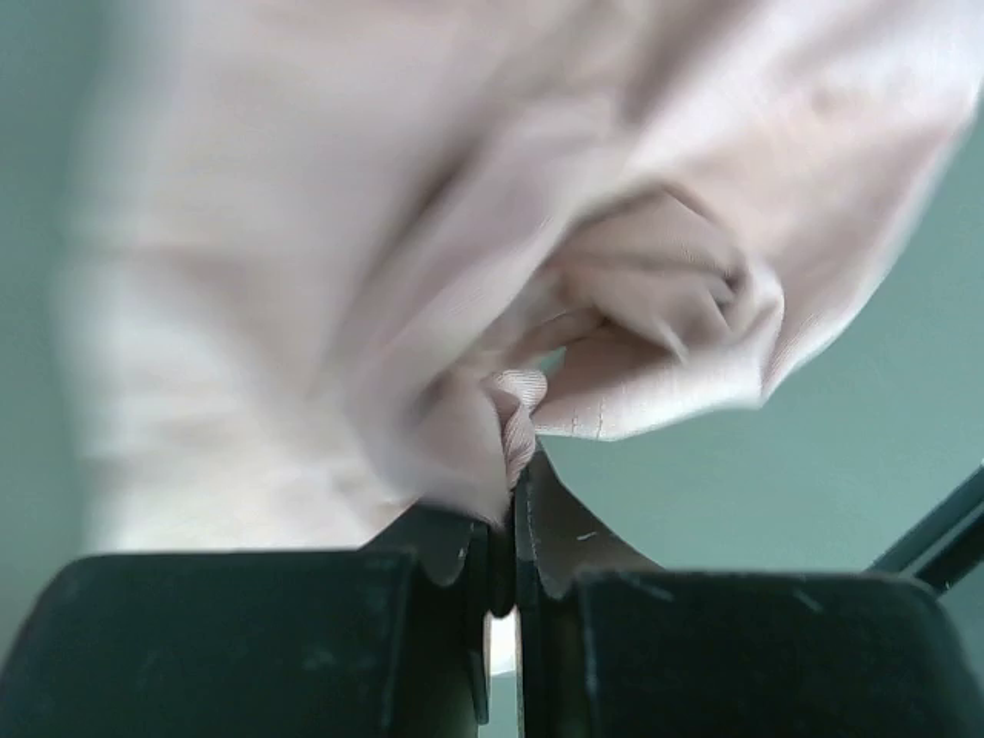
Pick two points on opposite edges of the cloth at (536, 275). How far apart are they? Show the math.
Actual span ≈ 26.4 cm
Opposite edges: (66, 275), (884, 275)
Span in the image = 884 - 66 = 818 px
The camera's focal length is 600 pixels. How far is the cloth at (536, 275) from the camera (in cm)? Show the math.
Distance from the camera = focal length · actual span / span in the image = 600 · 26.4 / 818 = 19.4 cm
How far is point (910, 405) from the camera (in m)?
0.226
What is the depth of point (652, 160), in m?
0.161
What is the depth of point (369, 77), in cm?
16.5
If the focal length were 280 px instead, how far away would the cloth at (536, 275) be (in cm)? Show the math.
Distance from the camera = focal length · actual span / span in the image = 280 · 26.4 / 818 = 9.0 cm
